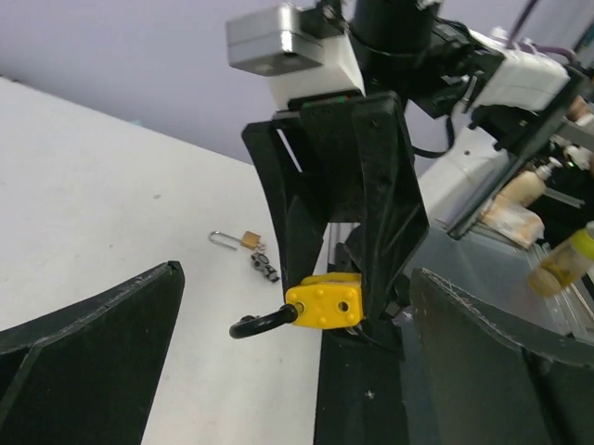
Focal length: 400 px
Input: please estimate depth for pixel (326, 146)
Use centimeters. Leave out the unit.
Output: 25.4
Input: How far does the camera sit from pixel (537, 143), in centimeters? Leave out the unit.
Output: 50.5
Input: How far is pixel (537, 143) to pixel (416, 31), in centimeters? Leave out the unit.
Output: 33.8
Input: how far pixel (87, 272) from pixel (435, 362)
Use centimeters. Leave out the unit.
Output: 55.0
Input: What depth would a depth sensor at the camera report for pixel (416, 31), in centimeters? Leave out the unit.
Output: 25.9
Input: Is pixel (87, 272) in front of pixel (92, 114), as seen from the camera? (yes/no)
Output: yes
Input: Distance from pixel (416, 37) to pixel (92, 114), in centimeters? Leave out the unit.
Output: 72.8
